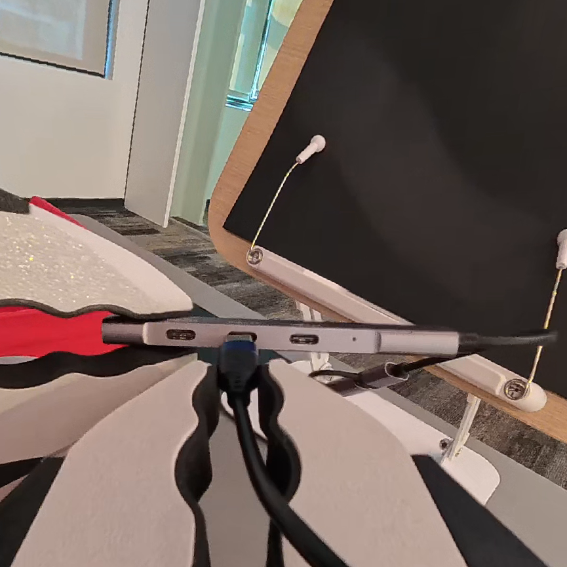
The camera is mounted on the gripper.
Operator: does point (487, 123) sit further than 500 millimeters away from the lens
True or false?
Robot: False
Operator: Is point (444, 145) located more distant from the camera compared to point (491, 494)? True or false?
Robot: False
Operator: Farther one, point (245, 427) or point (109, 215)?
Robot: point (109, 215)
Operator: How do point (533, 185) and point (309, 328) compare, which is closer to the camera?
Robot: point (309, 328)
